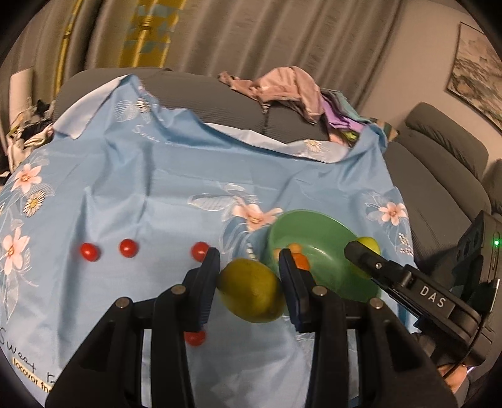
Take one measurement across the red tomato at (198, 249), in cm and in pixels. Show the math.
Actual size ≈ 2.9 cm
Endpoints: (194, 259), (203, 241)
Size in the image = √((203 − 194)² + (259 − 241)²) = 20 px
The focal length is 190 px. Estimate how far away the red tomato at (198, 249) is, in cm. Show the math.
Distance from the camera = focal length × actual size ÷ size in the image = 190 × 2.9 ÷ 20 = 27.6 cm
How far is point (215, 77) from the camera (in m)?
0.817
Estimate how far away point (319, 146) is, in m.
0.617
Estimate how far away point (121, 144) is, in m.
0.356
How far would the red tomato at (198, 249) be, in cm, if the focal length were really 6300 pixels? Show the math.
Distance from the camera = focal length × actual size ÷ size in the image = 6300 × 2.9 ÷ 20 = 913.5 cm
